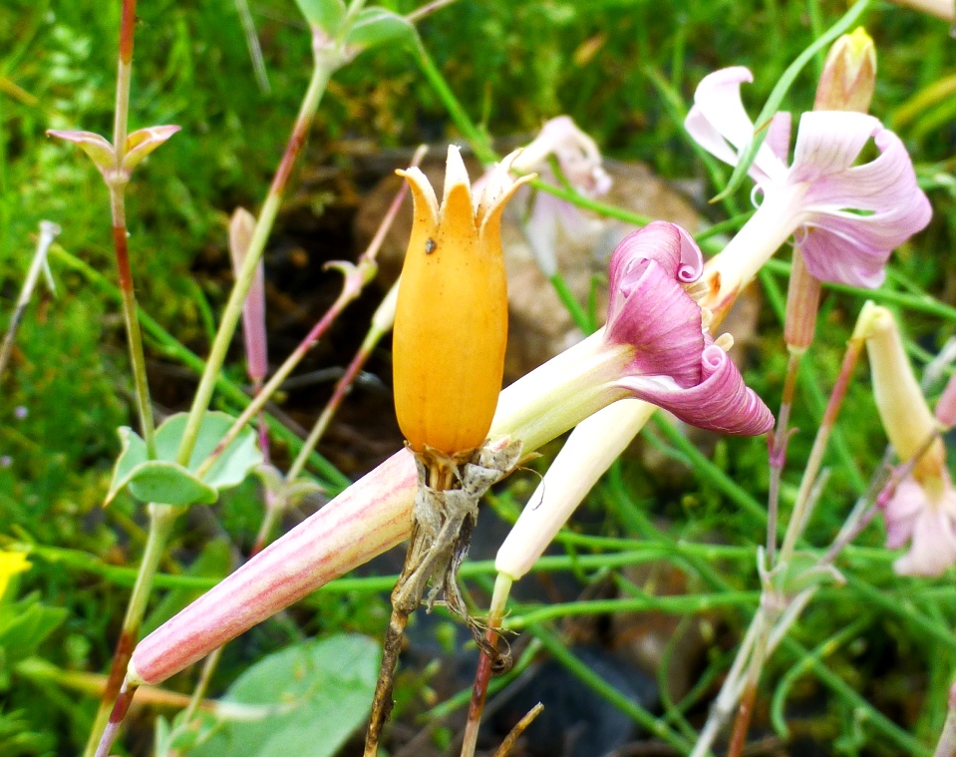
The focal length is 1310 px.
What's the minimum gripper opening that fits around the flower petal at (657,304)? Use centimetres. 0.5 centimeters
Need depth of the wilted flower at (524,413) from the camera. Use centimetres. 8.5 centimeters
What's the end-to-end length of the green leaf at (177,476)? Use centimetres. 1.3 centimeters
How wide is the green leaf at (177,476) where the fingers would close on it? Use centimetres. 0.8 centimeters
